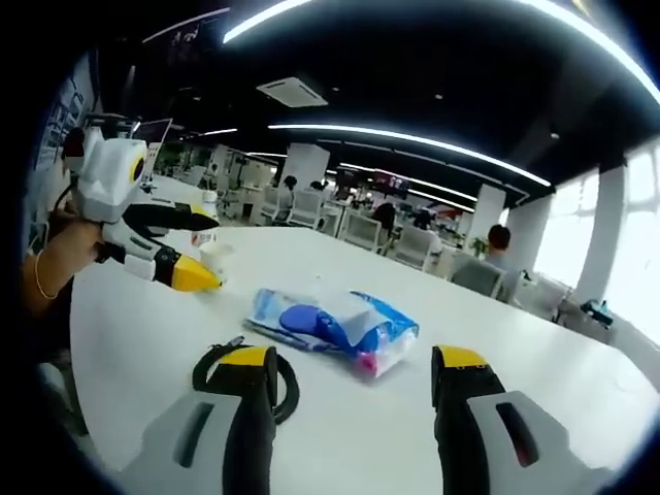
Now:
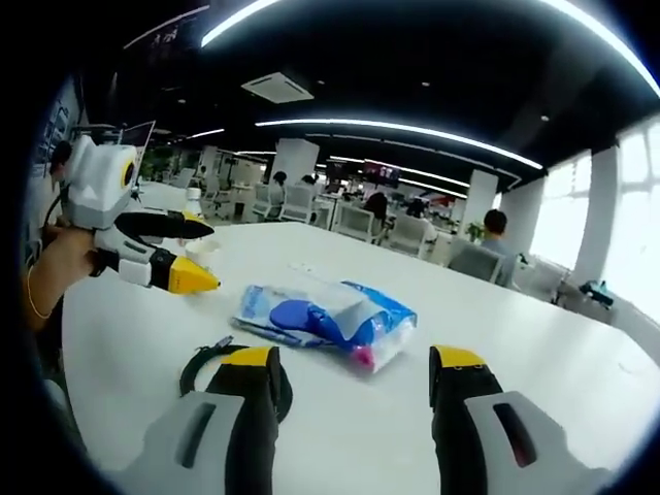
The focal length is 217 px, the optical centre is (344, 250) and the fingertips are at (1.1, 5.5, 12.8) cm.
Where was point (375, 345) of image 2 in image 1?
[379, 352]
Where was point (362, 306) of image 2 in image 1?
[368, 316]
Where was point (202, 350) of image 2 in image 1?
[215, 347]
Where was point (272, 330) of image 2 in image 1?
[282, 333]
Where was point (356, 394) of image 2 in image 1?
[360, 398]
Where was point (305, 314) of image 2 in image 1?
[314, 319]
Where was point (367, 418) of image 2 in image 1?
[370, 419]
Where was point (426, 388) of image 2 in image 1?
[428, 390]
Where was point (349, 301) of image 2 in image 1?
[356, 310]
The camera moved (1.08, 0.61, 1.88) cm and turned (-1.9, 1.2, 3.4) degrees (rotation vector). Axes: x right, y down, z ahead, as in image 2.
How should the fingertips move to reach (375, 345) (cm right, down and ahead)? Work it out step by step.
Match in image 1: (379, 352)
Lens distortion: small
Corrected for the turn = (379, 352) rotated by (1.9, -1.2, -3.4) degrees = (380, 341)
Disparity in x = 380 − 375 = 5 px, too small to triangulate
Estimated depth ≈ 25.1 cm
Right of the camera ≈ 3.9 cm
Down from the camera ≈ 11.9 cm
Offset = (right, down, depth) − fingertips = (3.9, 11.9, 25.1) − (1.1, 5.5, 12.8) = (2.8, 6.4, 12.3) cm
If I closed now, would that point be between the fingertips? no
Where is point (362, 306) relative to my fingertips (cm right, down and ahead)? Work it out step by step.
Match in image 1: (368, 316)
Lens distortion: small
Corrected for the turn = (368, 316) rotated by (1.9, -1.2, -3.4) degrees = (367, 307)
Disparity in x = 367 − 362 = 5 px, too small to triangulate
Estimated depth ≈ 28.4 cm
Right of the camera ≈ 2.4 cm
Down from the camera ≈ 7.6 cm
Offset = (right, down, depth) − fingertips = (2.4, 7.6, 28.4) − (1.1, 5.5, 12.8) = (1.3, 2.1, 15.6) cm
If I closed now, would that point be between the fingertips? no
